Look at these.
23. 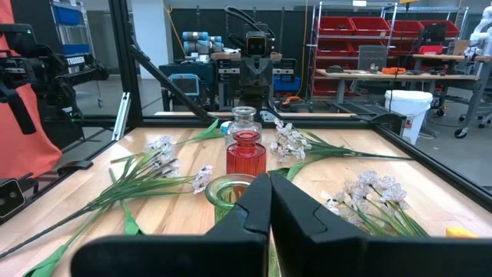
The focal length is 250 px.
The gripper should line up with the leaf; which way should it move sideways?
left
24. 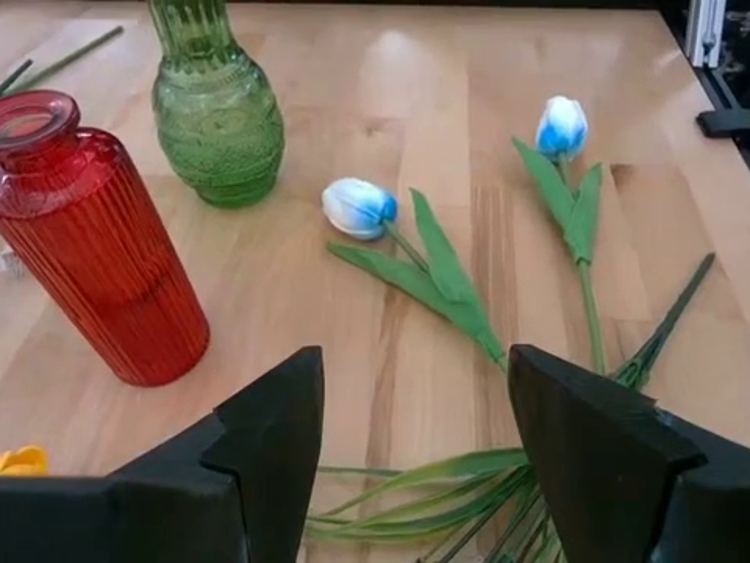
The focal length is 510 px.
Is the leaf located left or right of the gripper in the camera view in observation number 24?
right
